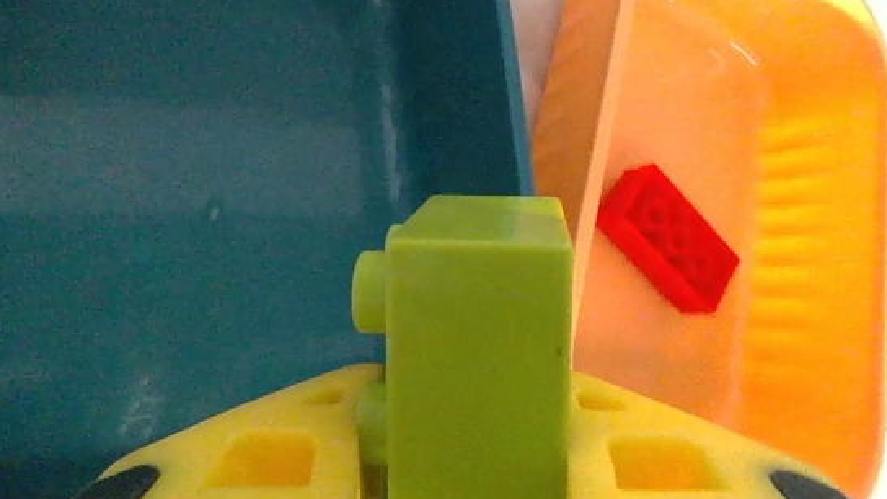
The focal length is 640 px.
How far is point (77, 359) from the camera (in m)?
0.184
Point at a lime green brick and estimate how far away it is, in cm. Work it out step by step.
Pixel: (476, 377)
Edges: (385, 375), (569, 375)
Size in the image = 569 - 385 = 184 px
Real size ≈ 1.6 cm
Depth = focal length · real size / size in the image = 640 · 1.6 / 184 = 5.6 cm
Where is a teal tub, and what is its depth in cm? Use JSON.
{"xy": [193, 98], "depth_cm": 21.3}
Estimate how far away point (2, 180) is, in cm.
18.2
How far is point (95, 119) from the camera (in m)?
0.198
